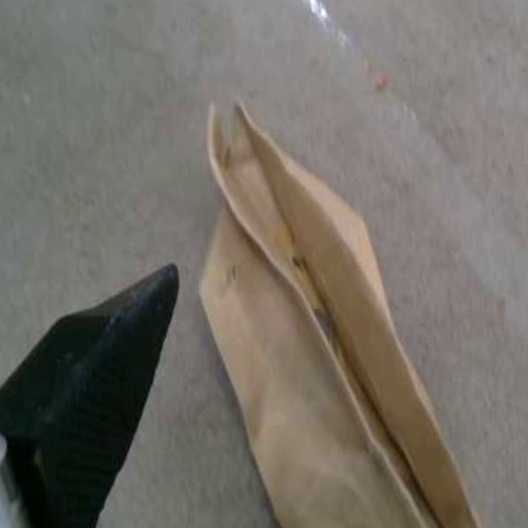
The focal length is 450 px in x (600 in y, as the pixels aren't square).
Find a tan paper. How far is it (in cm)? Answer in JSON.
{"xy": [358, 470], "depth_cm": 19.6}
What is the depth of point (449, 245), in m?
0.32
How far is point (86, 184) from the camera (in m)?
0.26
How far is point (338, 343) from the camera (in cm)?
22.9
